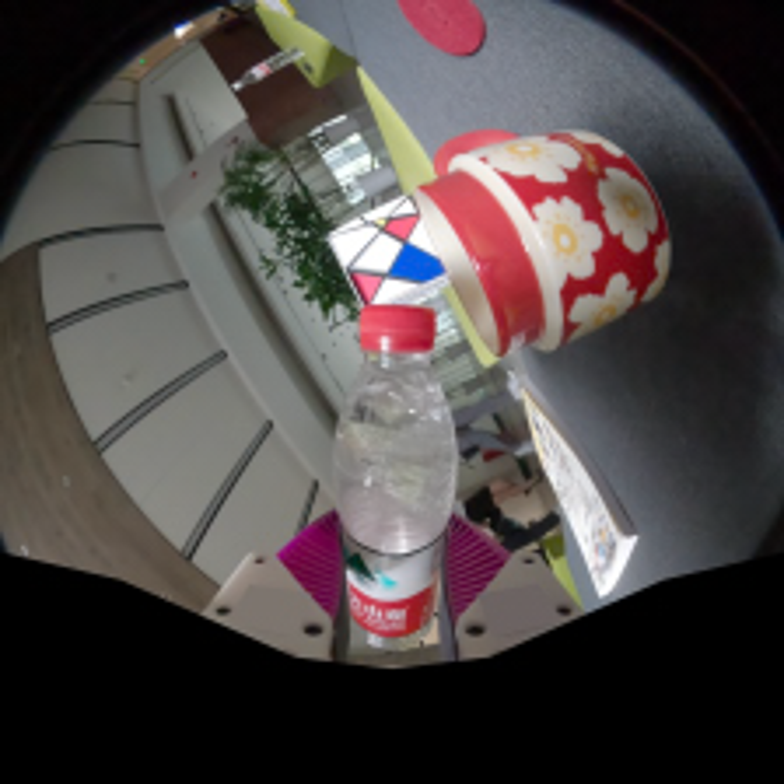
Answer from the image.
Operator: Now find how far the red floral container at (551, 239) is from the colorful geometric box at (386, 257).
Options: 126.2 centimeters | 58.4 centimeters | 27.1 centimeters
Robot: 58.4 centimeters
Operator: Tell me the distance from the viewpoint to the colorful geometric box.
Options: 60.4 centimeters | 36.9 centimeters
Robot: 60.4 centimeters
